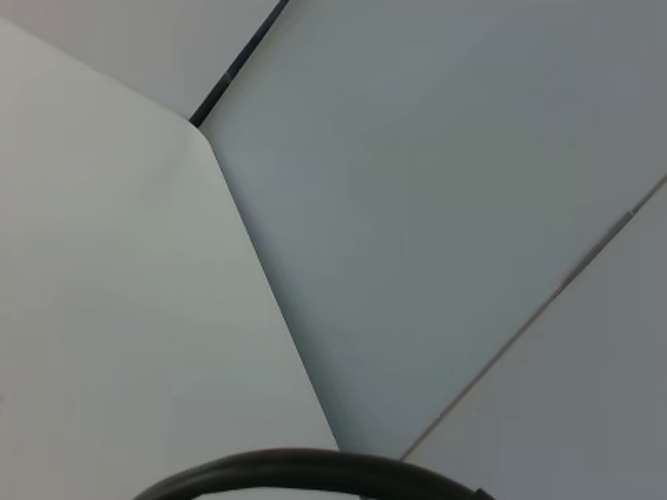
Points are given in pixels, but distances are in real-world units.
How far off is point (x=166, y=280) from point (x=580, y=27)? It comes to 0.271 m.
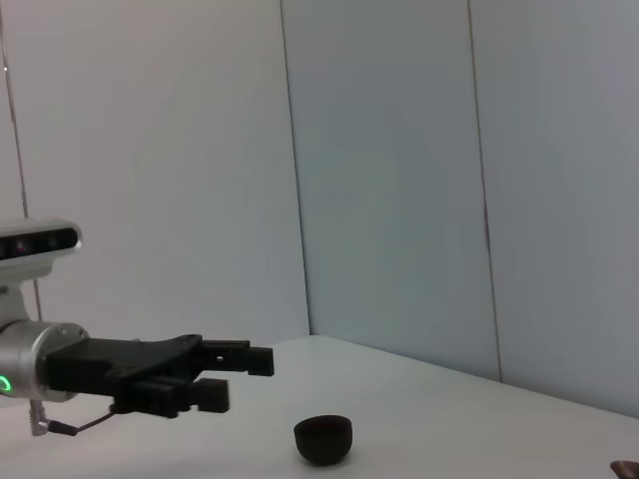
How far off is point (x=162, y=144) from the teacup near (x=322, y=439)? It comes to 0.530 m.
